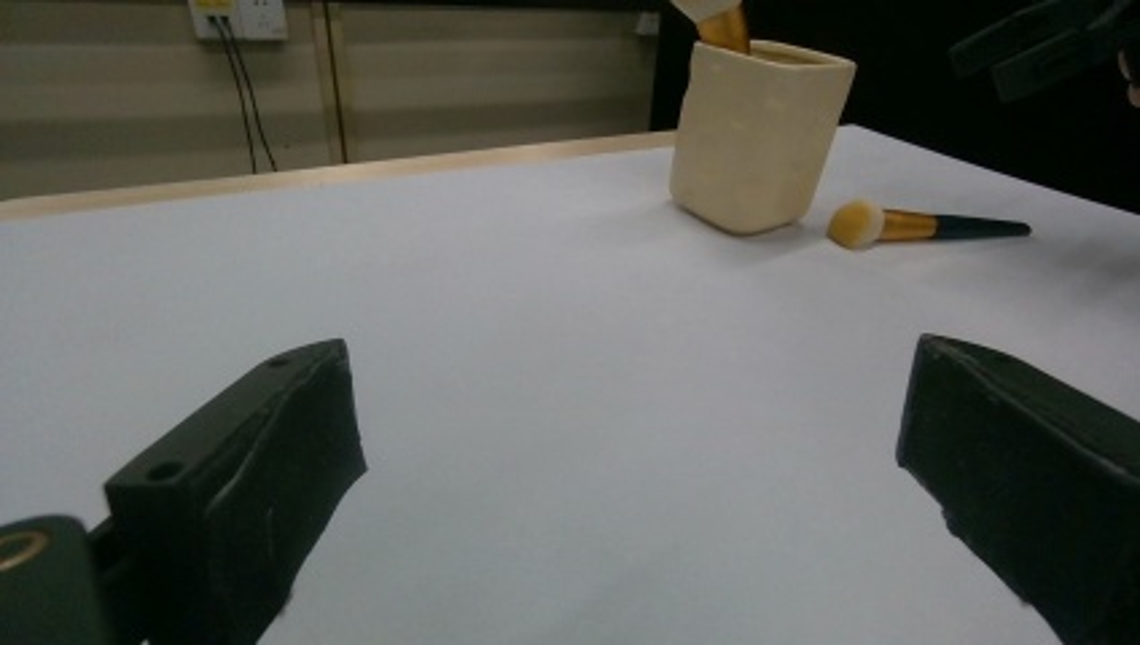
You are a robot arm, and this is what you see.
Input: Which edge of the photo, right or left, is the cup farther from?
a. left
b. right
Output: a. left
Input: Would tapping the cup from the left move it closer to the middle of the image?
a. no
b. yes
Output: a. no
